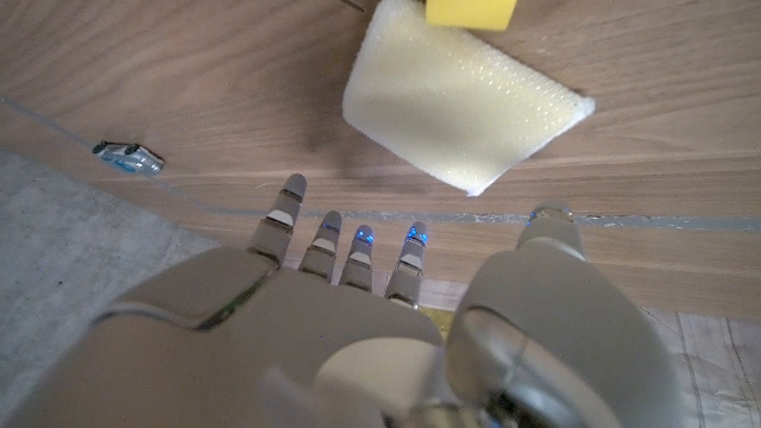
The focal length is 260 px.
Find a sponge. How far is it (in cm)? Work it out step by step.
Position in the image: (458, 101)
Edge pixels: (361, 47), (535, 152)
Apparent span = √((535 − 361)² + (152 − 47)²) = 203 px
Physical span ≈ 10.0 cm
Depth = focal length × physical span ÷ apparent span = 260 × 10.0 ÷ 203 = 12.8 cm
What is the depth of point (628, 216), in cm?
20.0
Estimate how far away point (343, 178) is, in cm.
24.5
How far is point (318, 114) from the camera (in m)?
0.176
